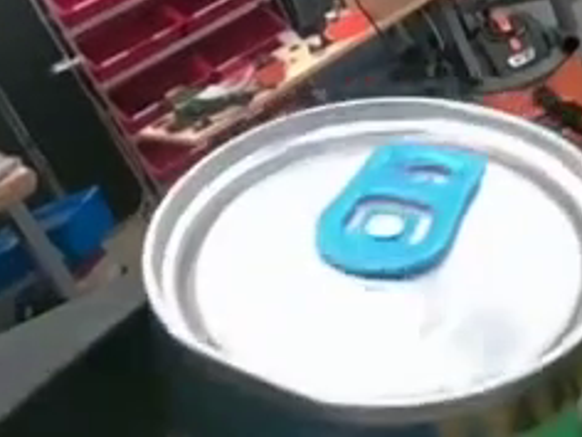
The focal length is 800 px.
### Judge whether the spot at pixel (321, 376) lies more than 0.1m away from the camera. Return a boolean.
false

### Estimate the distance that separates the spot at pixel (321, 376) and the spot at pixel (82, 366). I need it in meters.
0.02

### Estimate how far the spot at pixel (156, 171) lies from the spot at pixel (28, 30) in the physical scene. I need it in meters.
1.03

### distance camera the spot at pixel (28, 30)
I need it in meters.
4.27

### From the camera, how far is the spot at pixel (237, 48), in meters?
4.46

